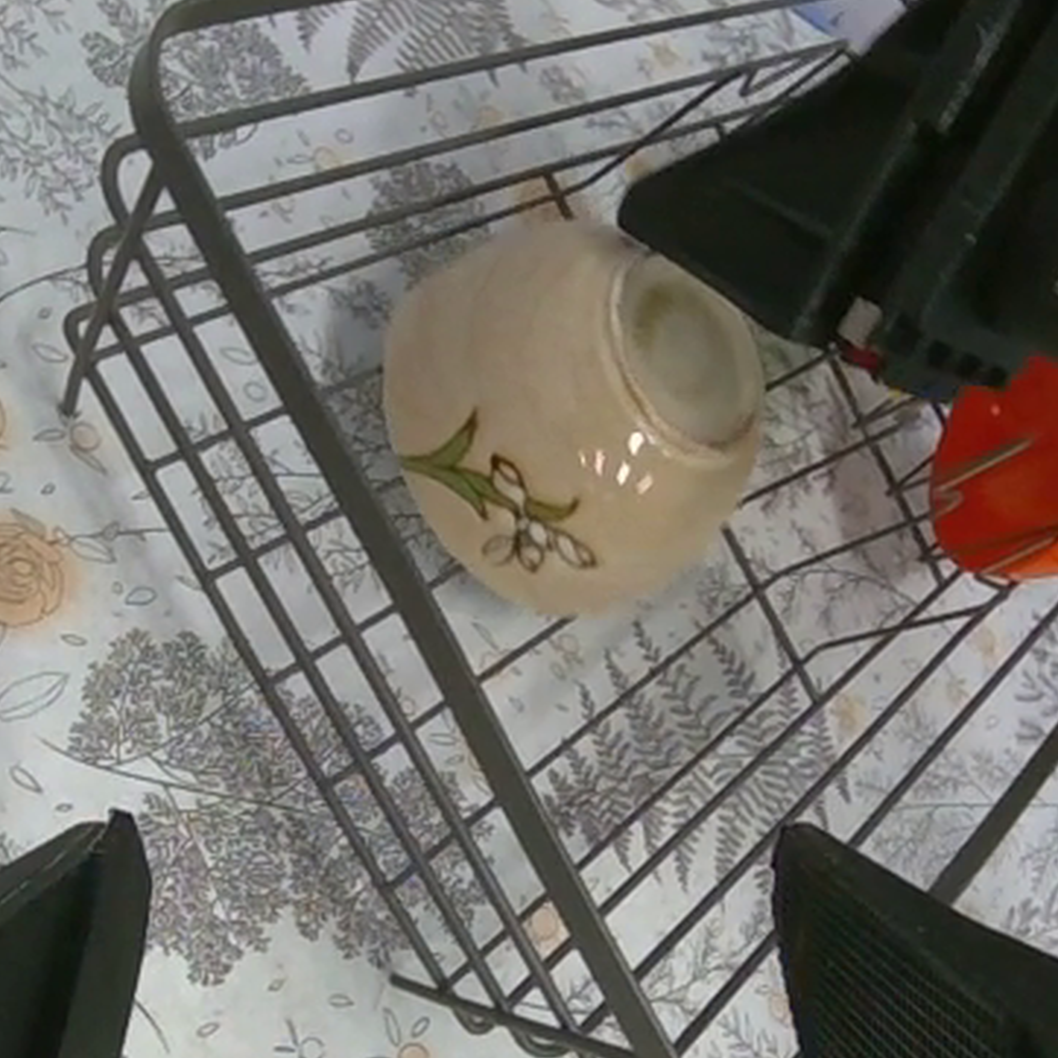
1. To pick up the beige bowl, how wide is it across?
approximately 4.2 inches
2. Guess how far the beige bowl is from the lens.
approximately 12.4 inches
